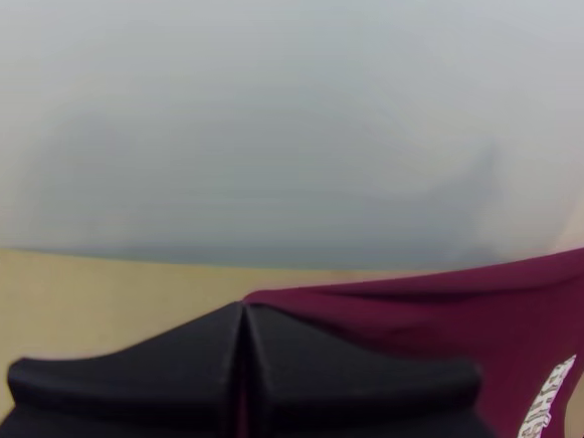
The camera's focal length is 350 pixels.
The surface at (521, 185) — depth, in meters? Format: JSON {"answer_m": 0.671}
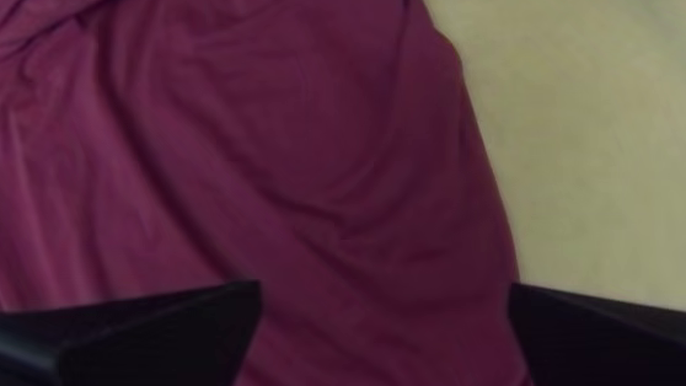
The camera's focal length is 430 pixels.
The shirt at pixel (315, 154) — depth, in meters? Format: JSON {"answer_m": 0.252}
